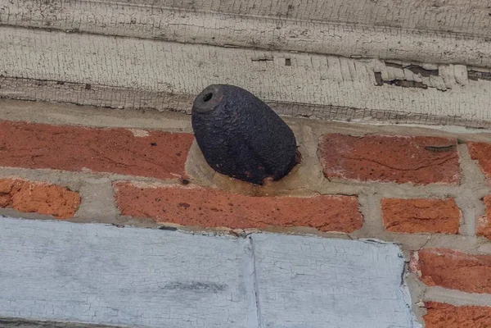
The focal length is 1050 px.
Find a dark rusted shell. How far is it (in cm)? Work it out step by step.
Location: (242, 134)
Endpoints: (196, 97), (288, 172)
Apparent size = √((288 - 196)² + (172 - 97)²) = 119 px
Physical size ≈ 10.0 cm
Distance from the camera = focal length · physical size / apparent size = 1050 · 10.0 / 119 = 88.2 cm
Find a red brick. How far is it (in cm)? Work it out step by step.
Location: (236, 209)
Endpoints: (118, 202), (361, 216)
Apparent size = √((361 - 118)² + (216 - 202)²) = 243 px
Physical size ≈ 20.8 cm
Distance from the camera = focal length · physical size / apparent size = 1050 · 20.8 / 243 = 89.9 cm
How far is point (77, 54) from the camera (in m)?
0.937
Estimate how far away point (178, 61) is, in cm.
95.0
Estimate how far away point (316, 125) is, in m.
0.959
